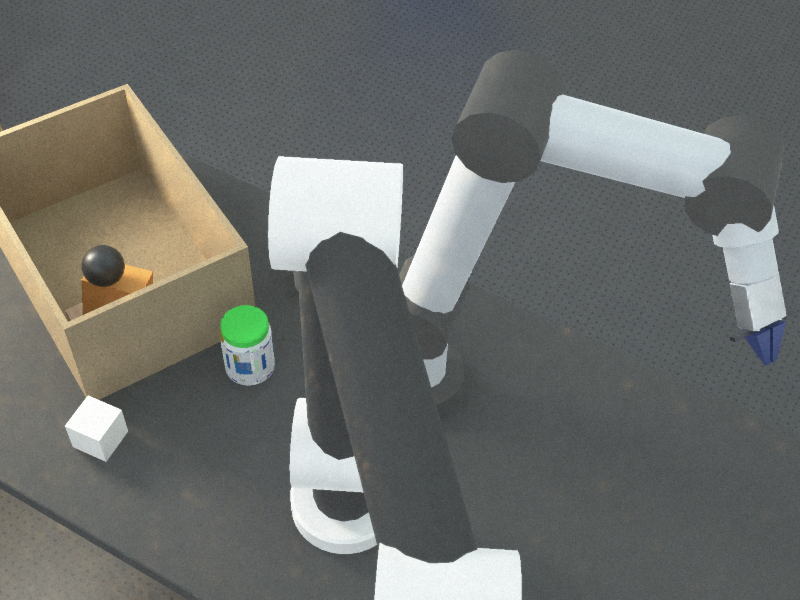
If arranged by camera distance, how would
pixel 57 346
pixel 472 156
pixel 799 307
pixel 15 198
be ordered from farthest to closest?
1. pixel 799 307
2. pixel 15 198
3. pixel 57 346
4. pixel 472 156

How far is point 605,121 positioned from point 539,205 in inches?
61.78

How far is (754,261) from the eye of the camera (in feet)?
4.194

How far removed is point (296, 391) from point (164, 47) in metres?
1.748

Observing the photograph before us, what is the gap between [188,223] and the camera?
1.741 metres

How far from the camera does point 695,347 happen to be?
8.211 ft

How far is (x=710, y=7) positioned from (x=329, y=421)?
2376 millimetres

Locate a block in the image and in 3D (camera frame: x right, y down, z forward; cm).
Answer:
[96, 428], at (-39.3, 16.6, 149.8)

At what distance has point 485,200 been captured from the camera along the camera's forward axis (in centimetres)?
124.7

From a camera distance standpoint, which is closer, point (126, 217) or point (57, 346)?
point (57, 346)

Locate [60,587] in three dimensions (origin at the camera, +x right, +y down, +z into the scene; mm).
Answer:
(-625, 529, 2133)

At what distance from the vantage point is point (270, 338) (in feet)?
5.122

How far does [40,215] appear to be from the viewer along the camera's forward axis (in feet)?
5.877

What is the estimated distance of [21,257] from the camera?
1529 mm

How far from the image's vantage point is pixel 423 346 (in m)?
1.459

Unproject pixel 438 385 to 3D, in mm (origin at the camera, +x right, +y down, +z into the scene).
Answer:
(52, 116, 1572)

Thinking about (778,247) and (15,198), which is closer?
(15,198)

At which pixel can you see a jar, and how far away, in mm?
[247,345], 1533 mm

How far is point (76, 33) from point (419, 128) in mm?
982
